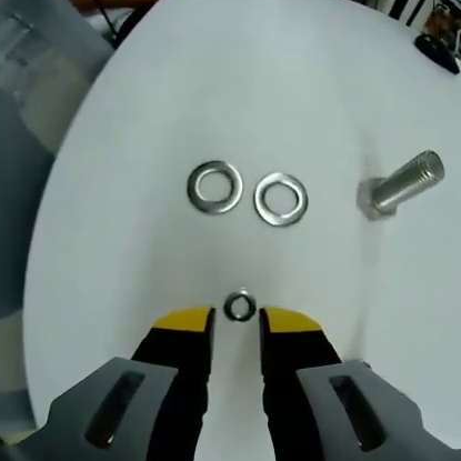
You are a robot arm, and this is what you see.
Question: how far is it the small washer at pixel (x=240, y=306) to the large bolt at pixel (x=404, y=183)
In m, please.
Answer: approx. 0.119 meters

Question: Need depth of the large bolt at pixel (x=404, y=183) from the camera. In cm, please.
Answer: approx. 10.6 centimeters

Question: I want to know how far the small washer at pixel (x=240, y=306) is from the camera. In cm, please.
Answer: approx. 12.9 centimeters

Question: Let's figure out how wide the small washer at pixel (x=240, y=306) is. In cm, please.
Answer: approx. 1.9 centimeters

